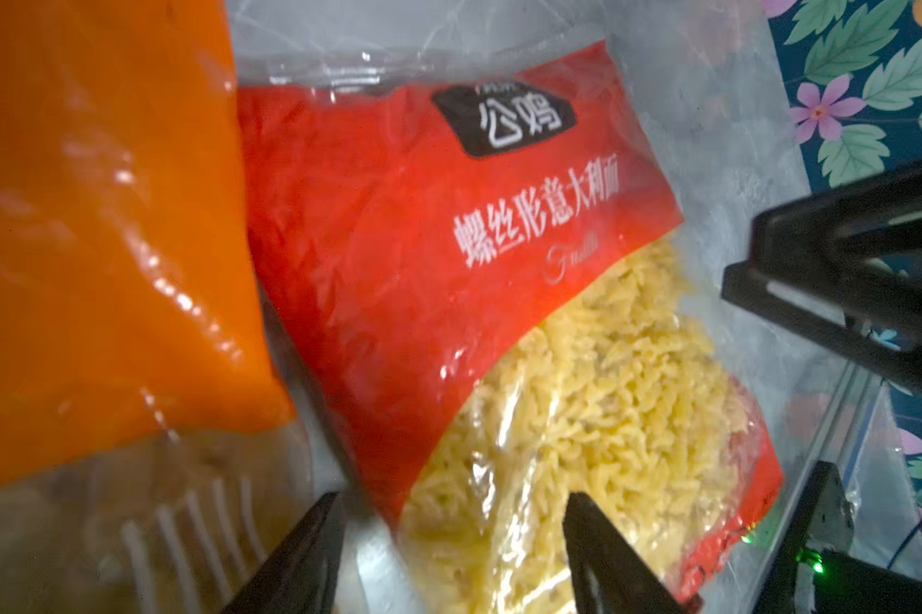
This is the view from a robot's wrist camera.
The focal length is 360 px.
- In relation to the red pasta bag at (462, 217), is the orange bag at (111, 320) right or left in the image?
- left
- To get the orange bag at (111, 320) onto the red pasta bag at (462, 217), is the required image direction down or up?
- up
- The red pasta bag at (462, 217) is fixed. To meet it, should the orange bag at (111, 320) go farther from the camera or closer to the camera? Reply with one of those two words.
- farther
